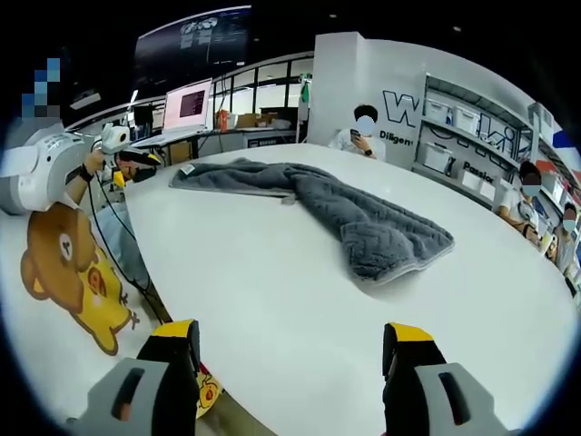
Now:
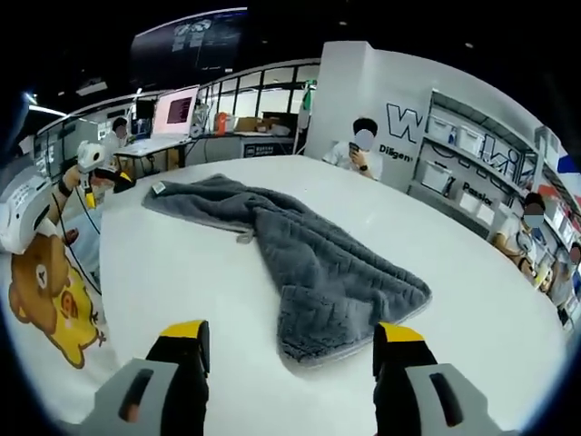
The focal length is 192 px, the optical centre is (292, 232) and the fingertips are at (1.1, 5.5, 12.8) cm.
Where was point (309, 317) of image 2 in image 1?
[374, 241]
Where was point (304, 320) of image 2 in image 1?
[371, 243]
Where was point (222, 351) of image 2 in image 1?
[297, 281]
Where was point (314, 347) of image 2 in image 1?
[387, 261]
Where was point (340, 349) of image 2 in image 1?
[406, 263]
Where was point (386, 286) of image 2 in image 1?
[418, 231]
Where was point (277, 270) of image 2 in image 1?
[331, 215]
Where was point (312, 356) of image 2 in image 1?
[387, 270]
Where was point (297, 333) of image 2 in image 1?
[368, 254]
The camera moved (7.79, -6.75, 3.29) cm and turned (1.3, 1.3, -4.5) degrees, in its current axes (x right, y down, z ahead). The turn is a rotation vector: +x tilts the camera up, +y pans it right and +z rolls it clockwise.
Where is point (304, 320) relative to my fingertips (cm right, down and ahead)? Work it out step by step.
In image 1: (371, 243)
Lens distortion: too large to triangulate
Estimated depth ≈ 19.2 cm
Right of the camera ≈ 1.3 cm
Down from the camera ≈ 9.4 cm
From the fingertips = (right, down, depth) - fingertips = (1.3, 9.4, 19.2) - (1.1, 5.5, 12.8) = (0.2, 3.9, 6.4) cm
Between the fingers? no
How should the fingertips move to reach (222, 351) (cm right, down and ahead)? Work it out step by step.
In image 1: (297, 281)
Lens distortion: too large to triangulate
Estimated depth ≈ 18.0 cm
Right of the camera ≈ -8.0 cm
Down from the camera ≈ 13.6 cm
From the fingertips = (right, down, depth) - fingertips = (-8.0, 13.6, 18.0) - (1.1, 5.5, 12.8) = (-9.1, 8.1, 5.2) cm
Between the fingers? no
